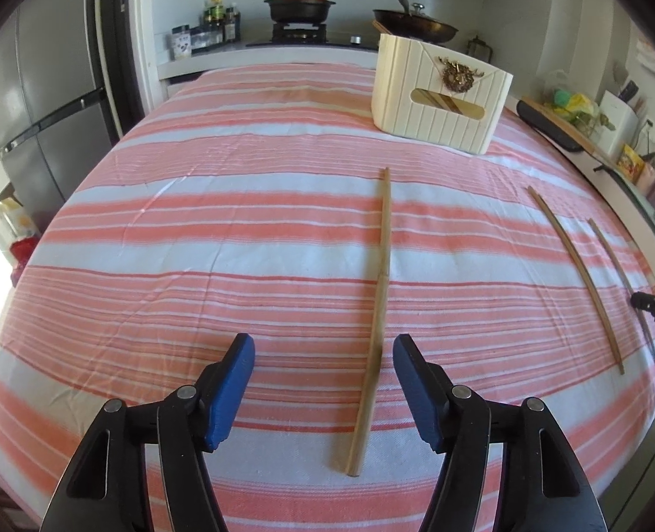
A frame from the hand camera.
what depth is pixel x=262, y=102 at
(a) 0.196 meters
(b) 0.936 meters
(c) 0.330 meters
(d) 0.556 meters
(c) 0.330 meters
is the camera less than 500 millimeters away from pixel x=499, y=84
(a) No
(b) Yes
(b) Yes
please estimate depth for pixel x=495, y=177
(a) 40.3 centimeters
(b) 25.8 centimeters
(b) 25.8 centimeters
